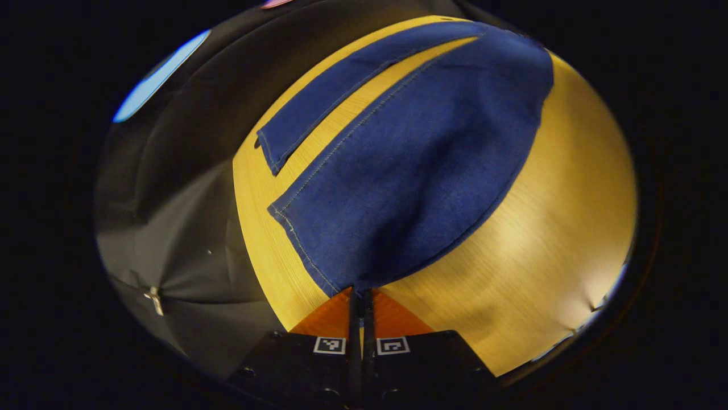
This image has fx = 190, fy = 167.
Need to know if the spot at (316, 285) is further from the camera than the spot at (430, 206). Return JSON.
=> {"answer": true}
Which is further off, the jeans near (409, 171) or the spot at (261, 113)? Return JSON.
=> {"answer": "spot at (261, 113)"}
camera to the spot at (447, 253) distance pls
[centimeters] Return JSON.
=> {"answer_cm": 11.9}
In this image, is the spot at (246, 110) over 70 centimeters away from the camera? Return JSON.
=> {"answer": false}
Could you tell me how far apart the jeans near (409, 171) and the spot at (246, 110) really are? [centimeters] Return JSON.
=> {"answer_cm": 46.5}
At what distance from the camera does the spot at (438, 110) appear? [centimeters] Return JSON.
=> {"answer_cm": 13.3}
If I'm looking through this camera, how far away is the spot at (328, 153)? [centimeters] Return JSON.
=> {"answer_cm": 18.9}
